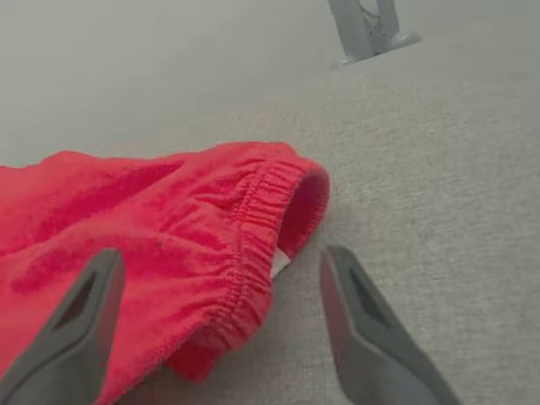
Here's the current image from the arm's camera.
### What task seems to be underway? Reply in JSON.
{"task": "handling a red garment, possibly to grasp or fold it"}

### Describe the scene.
A bright red, soft-looking piece of clothing with a gathered, stitched band lies on a plain grey surface. Two dark, blurry gripper fingers reach in from the bottom of the view, one over the cloth and one to its right. A grey metal-looking object stands at the top, partly out of frame.

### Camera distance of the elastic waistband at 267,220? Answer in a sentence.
The elastic waistband at 267,220 sits about 16.5 centimetres away.

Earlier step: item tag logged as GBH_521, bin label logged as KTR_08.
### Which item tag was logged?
The item tag logged was GBH_521.

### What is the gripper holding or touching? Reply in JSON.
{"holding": null, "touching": "unclear", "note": "the fingers are open, with the red fabric partly between them"}

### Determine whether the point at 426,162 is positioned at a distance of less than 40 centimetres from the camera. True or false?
true

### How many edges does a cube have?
A cube has 12 edges.

